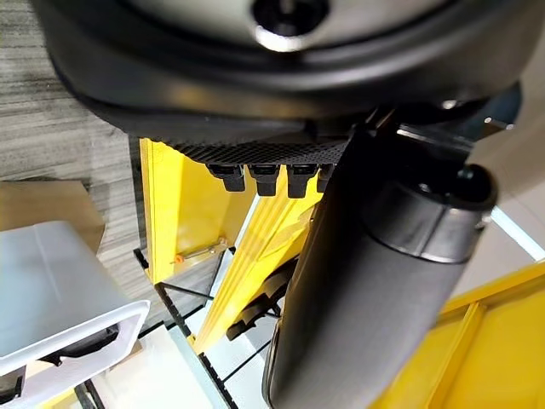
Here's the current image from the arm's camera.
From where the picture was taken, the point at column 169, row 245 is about 105 cm away.
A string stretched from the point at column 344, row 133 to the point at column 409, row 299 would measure 4 cm.
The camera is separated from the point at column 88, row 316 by 50 cm.
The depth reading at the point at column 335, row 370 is 8 cm.
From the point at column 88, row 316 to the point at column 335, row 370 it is 60 cm.
